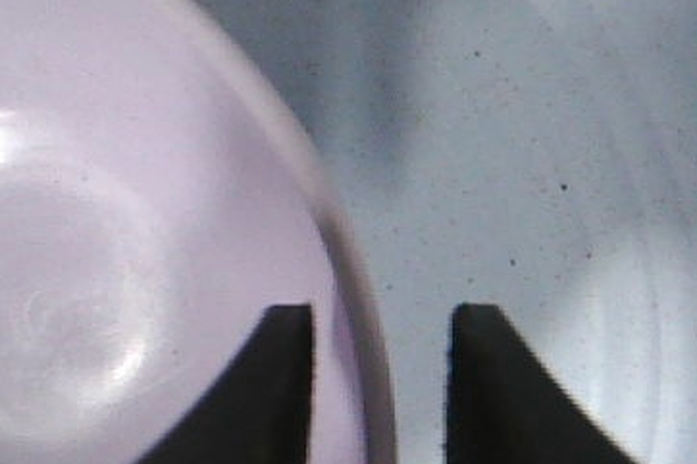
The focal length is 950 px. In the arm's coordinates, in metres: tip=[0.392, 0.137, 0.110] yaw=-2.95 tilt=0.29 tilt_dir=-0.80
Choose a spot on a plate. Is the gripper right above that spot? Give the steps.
Plate: pixel (597, 131)
Going straight down, the gripper lands at: (384, 370)
Gap right in the image ≈ 0.028 m
Gap up in the image ≈ 0.028 m
Image right, in the arm's axes = (cos(yaw), sin(yaw)) = (cos(-2.95), sin(-2.95)) = (-0.982, -0.190)
Image up, in the arm's axes = (-sin(yaw), cos(yaw)) = (0.190, -0.982)
Move = gap right × image right + gap up × image up = 0.028 × (-0.982, -0.190) + 0.028 × (0.190, -0.982) = (-0.022, -0.033) m
Goal = tip + move = (0.392, 0.137) + (-0.022, -0.033) = (0.370, 0.104) m
Length of the move = √((-0.022)² + (-0.033)²) = 0.040 m
Lined up (within 0.02 m)? 0.040 ≥ 0.02, so no
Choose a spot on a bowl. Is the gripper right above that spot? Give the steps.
Bowl: pixel (22, 247)
Going straight down, the gripper lands at: (384, 370)
Gap right in the image ≈ -0.067 m
Gap up in the image ≈ 0.004 m
Image right, in the arm's axes = (cos(yaw), sin(yaw)) = (cos(-2.95), sin(-2.95)) = (-0.982, -0.190)
Image up, in the arm's axes = (-sin(yaw), cos(yaw)) = (0.190, -0.982)
Move = gap right × image right + gap up × image up = -0.067 × (-0.982, -0.190) + 0.004 × (0.190, -0.982) = (0.067, 0.009) m
Goal = tip + move = (0.392, 0.137) + (0.067, 0.009) = (0.459, 0.146) m
Length of the move = √(0.067² + 0.009²) = 0.068 m
Lined up (within 0.02 m)? 0.068 ≥ 0.02, so no
